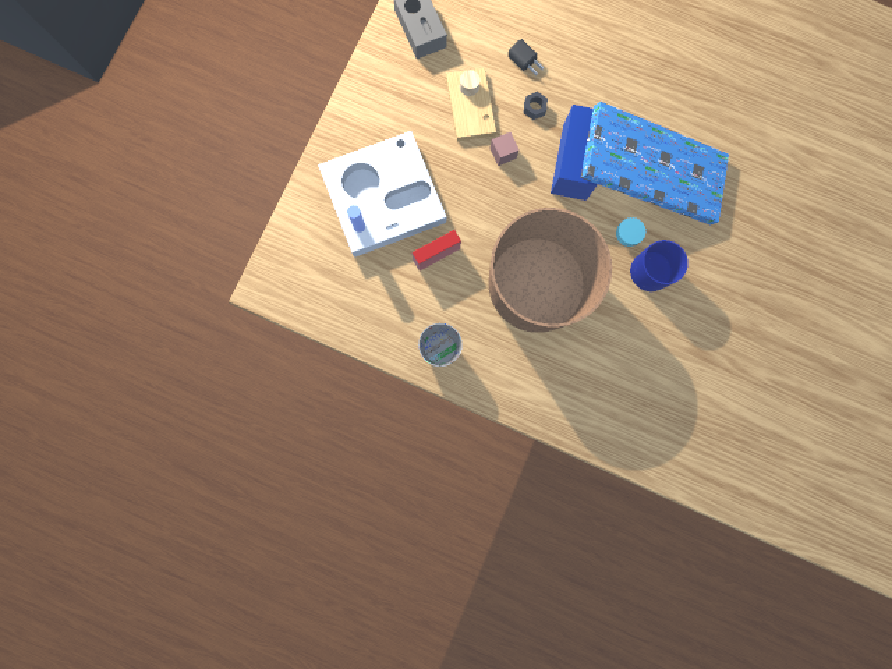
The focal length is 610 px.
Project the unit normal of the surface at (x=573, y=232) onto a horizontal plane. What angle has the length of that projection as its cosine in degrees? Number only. 4
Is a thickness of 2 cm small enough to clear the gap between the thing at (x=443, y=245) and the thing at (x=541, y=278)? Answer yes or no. Yes
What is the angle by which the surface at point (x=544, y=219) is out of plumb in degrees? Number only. 3
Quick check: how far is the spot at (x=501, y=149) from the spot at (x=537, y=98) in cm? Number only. 11
